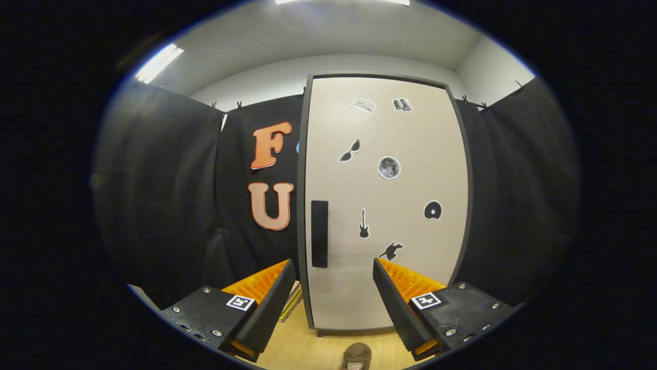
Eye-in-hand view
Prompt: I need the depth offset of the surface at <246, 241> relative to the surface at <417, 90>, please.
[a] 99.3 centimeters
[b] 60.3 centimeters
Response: b

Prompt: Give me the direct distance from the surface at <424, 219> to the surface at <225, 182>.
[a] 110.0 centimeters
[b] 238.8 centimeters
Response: a

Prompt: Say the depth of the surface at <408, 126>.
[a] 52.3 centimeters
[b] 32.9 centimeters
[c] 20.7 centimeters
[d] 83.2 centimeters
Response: b

